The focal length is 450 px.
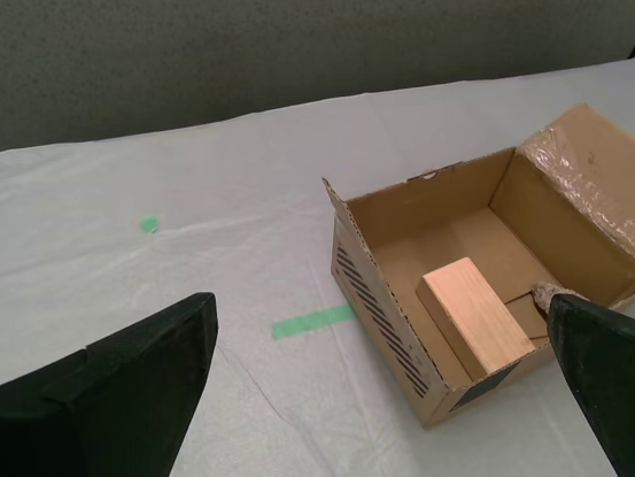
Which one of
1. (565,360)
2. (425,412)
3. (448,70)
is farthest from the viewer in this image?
(448,70)

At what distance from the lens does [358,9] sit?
85.1 cm

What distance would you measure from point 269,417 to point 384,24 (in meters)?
0.773

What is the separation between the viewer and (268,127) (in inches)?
26.25

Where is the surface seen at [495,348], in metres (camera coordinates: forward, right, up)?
(0.415, 0.167, -0.103)

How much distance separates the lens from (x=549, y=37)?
99.7 centimetres

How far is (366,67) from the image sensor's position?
94.5cm

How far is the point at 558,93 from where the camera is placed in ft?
2.462

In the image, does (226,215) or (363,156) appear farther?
(363,156)

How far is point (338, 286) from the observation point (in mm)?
503

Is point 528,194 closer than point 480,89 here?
Yes

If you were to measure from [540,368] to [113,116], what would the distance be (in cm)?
84.0

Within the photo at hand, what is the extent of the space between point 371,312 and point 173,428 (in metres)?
0.355

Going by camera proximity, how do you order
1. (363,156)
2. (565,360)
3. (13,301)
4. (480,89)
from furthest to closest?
(480,89), (363,156), (13,301), (565,360)

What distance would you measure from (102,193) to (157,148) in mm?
100

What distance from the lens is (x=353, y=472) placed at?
38.6 centimetres

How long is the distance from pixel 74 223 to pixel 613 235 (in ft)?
1.917

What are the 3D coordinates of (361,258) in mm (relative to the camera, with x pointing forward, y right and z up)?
(397, 39, -17)

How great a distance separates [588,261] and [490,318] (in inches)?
4.93

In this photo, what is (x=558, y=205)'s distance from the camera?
1.519 feet

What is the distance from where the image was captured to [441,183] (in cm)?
48.3

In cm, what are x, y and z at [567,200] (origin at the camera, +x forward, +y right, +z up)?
(44.9, 25.7, 3.9)

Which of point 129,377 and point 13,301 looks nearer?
point 129,377
